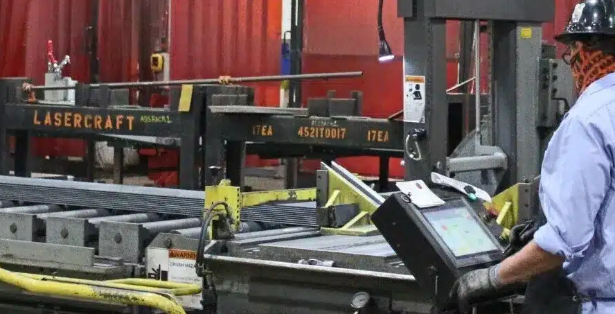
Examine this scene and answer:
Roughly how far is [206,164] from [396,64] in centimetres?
324

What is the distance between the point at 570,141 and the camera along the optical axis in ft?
10.5

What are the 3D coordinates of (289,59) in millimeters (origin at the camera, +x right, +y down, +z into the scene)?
(-149, -794, 11780)

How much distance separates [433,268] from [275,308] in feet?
1.90

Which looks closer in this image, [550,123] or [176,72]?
[550,123]

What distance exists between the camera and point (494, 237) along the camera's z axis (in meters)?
3.84

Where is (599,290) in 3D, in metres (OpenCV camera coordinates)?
(0.64, 0.29, 3.19)

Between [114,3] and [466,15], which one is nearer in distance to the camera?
[466,15]

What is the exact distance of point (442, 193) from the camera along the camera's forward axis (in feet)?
12.9

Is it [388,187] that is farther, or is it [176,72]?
[176,72]

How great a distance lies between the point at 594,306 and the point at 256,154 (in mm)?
6771

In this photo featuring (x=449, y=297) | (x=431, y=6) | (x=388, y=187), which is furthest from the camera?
(x=388, y=187)

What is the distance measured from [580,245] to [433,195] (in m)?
0.67

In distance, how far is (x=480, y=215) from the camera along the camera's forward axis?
395cm

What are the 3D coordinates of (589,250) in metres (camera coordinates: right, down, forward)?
(0.62, 0.21, 3.20)

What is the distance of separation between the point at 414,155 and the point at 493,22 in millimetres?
605

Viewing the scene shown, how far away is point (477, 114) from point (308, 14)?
6898 mm

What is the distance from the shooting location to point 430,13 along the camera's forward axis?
185 inches

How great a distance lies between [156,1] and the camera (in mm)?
14293

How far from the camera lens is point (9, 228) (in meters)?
4.62

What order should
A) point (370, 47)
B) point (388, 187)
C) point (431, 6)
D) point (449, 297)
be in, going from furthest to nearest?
point (370, 47) → point (388, 187) → point (431, 6) → point (449, 297)

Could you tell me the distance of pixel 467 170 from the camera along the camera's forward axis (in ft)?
15.7

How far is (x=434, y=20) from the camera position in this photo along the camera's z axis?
475cm
